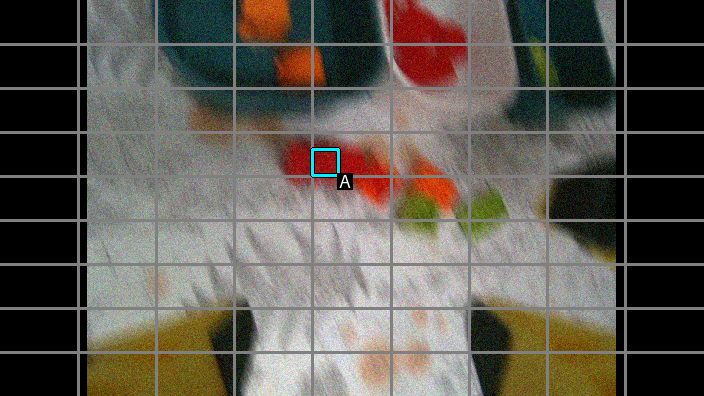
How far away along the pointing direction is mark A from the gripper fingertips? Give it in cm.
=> 17.9 cm
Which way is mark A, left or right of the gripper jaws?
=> left
